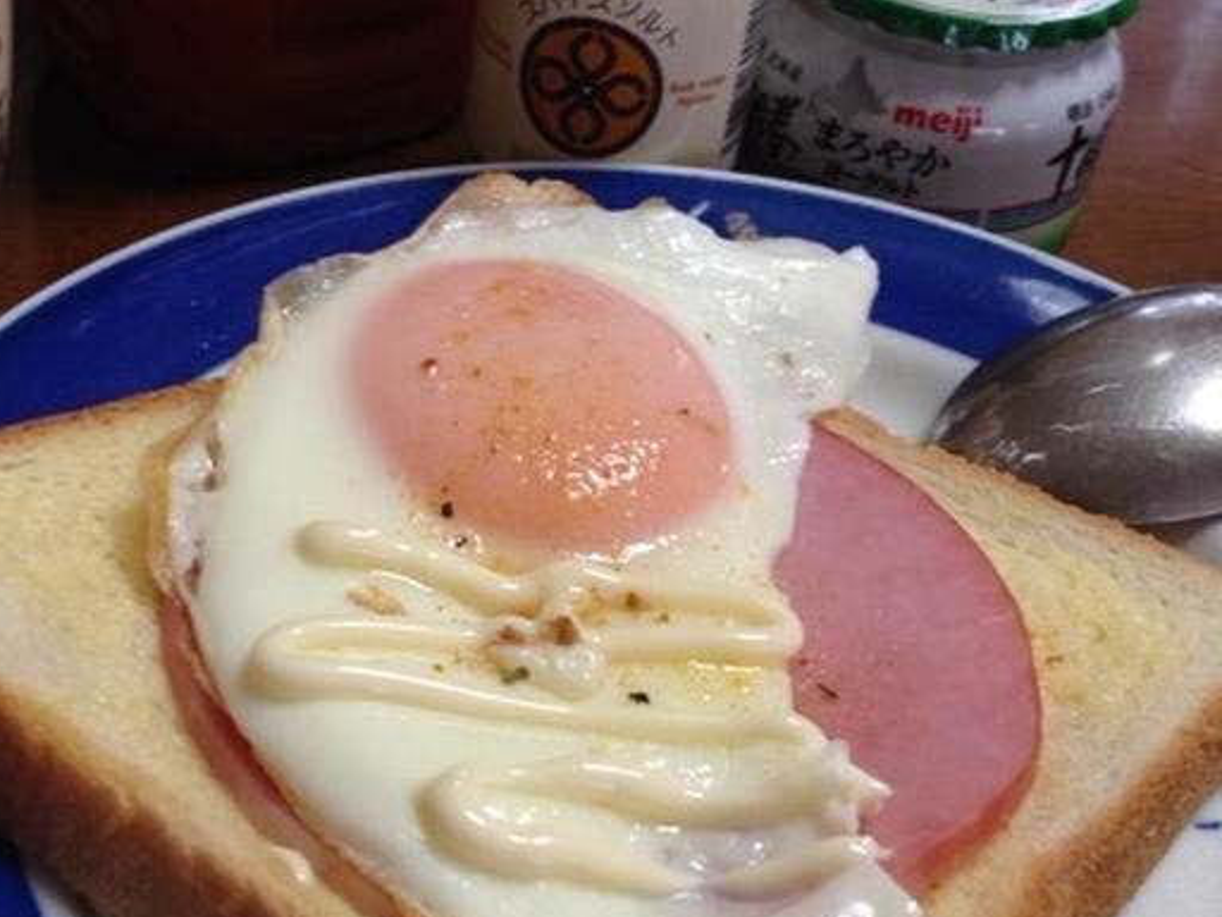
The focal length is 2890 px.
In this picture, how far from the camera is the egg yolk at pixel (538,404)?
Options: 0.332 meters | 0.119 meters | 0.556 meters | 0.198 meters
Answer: 0.332 meters
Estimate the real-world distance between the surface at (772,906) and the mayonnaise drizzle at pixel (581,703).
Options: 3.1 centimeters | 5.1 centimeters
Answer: 3.1 centimeters
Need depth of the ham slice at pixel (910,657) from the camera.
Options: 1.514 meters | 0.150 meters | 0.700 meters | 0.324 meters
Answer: 0.324 meters
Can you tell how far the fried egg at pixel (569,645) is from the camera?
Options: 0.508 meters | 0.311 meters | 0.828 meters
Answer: 0.311 meters
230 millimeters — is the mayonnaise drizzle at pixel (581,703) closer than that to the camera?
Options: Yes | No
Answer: No
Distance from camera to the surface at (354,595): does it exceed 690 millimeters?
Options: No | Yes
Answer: No
